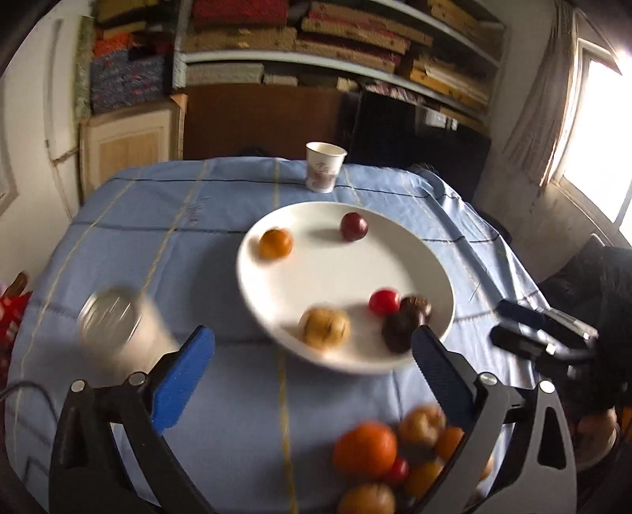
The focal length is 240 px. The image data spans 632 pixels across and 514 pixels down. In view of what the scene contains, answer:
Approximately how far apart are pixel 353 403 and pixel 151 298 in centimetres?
23.4

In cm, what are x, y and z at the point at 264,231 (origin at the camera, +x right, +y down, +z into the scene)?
(-5.9, -3.6, 29.1)

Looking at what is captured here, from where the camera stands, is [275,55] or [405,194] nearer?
[405,194]

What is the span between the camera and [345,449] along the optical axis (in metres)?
0.133

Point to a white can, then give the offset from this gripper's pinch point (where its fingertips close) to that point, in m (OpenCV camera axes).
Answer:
[122,337], offset (-0.116, 0.012, -0.021)

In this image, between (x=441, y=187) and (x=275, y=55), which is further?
(x=275, y=55)

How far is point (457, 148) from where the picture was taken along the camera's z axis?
45.99 inches

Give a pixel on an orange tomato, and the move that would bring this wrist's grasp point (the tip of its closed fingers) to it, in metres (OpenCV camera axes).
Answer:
[275, 243], offset (-0.041, -0.054, 0.138)

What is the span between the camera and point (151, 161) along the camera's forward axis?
0.937 meters

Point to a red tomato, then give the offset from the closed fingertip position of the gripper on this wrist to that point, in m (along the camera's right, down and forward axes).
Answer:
(384, 302), offset (0.074, 0.008, 0.110)

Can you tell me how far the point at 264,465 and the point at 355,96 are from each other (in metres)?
1.346

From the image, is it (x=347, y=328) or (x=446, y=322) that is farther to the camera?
(x=446, y=322)

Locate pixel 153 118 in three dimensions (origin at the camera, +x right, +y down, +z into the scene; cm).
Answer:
(-76.9, -68.9, 83.9)

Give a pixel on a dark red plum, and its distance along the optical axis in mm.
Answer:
[354, 227], 325 mm

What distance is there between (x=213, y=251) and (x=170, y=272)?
6.2cm

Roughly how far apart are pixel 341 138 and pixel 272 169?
0.824 meters

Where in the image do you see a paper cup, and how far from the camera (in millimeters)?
[325, 167], 412 millimeters

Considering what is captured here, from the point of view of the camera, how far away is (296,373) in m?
0.203

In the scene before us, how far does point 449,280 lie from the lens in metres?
0.274

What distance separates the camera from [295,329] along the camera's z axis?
8.88 inches

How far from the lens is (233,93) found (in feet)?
3.007

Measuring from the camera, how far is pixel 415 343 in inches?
4.14

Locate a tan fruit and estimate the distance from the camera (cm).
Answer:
(325,327), 18.7 cm
